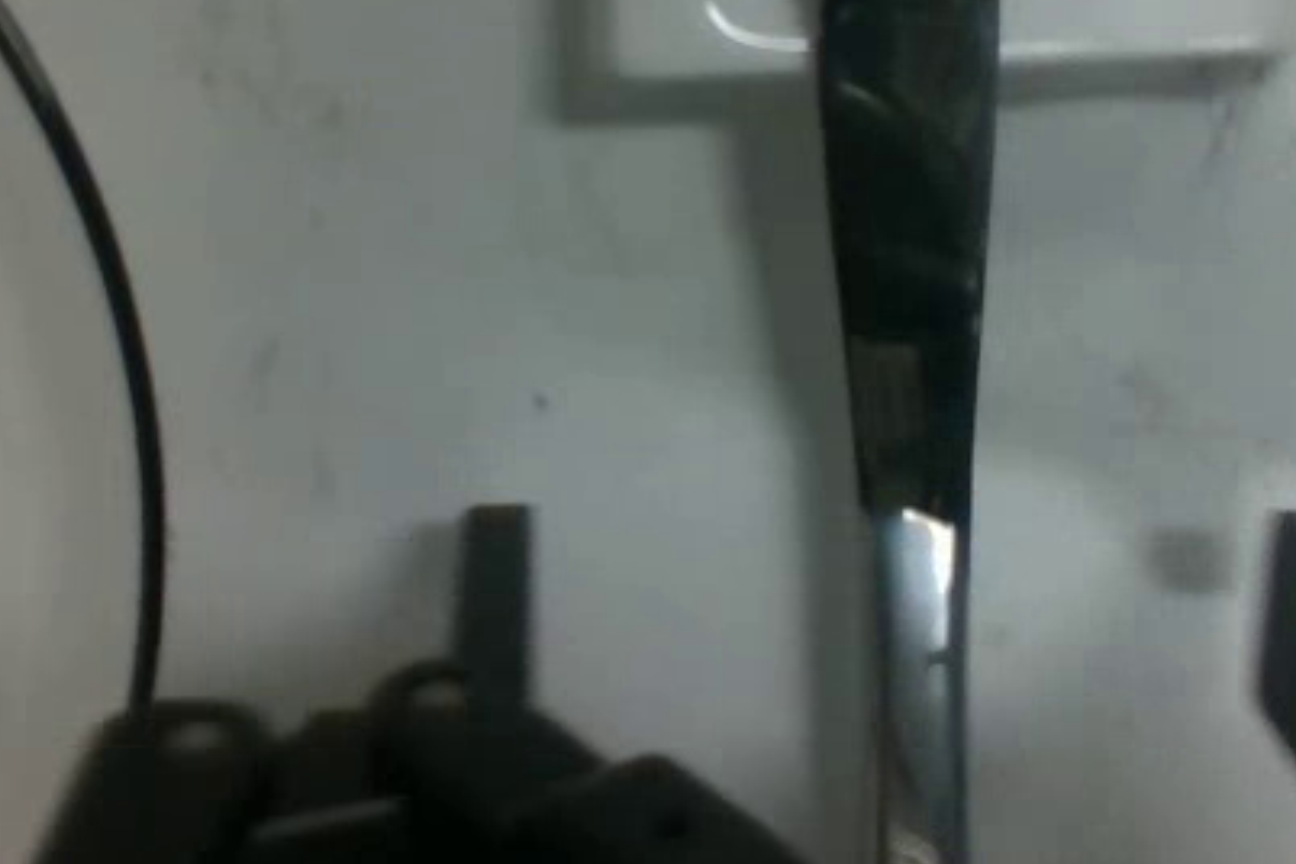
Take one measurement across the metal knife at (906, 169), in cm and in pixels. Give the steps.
Actual size ≈ 1.6 cm
Edge pixels: (826, 167), (991, 172)
Size in the image = √((991 - 826)² + (172 - 167)²) = 165 px
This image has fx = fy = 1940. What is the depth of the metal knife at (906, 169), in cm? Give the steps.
Distance = focal length × actual size / size in the image = 1940 × 1.6 / 165 = 18.8 cm
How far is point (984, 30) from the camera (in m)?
0.185
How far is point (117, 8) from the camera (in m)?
0.201
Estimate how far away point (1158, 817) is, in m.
0.218
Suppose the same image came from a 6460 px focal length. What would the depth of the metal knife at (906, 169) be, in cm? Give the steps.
Distance = focal length × actual size / size in the image = 6460 × 1.6 / 165 = 62.6 cm
